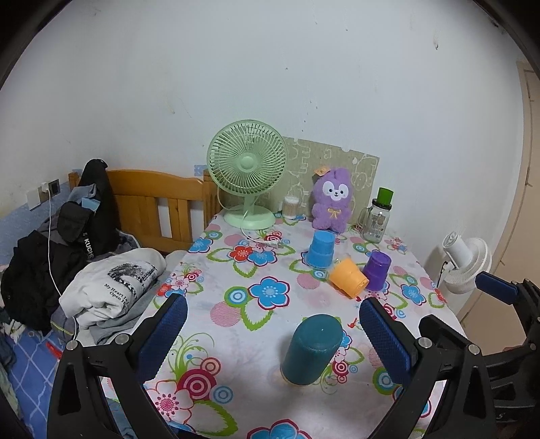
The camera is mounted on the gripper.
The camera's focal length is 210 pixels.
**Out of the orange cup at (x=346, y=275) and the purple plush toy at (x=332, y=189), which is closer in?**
The orange cup.

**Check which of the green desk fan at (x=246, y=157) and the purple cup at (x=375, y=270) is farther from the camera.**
The green desk fan.

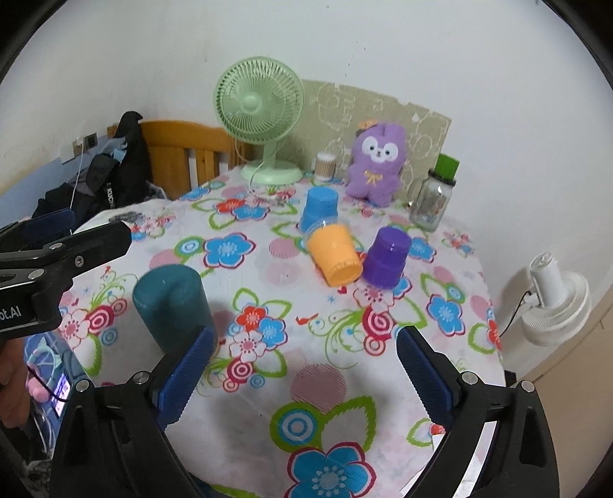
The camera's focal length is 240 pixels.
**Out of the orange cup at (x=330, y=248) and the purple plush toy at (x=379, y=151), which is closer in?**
The orange cup.

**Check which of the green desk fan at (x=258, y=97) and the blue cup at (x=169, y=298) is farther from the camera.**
The green desk fan.

